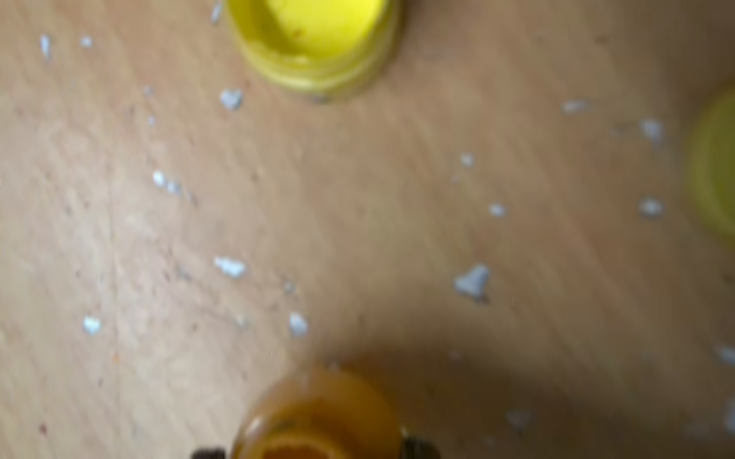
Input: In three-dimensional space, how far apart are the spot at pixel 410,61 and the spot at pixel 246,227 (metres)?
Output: 0.050
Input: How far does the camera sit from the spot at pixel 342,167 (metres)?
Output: 0.132
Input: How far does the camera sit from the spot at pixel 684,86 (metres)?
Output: 0.131
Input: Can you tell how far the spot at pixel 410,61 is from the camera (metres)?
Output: 0.130
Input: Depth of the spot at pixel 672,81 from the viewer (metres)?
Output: 0.131
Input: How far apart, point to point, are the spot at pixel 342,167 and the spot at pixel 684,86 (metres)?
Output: 0.073
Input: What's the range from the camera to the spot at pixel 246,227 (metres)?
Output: 0.134
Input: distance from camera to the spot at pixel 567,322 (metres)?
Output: 0.135
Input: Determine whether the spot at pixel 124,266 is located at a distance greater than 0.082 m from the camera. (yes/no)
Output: yes
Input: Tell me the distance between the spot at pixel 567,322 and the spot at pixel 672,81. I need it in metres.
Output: 0.052
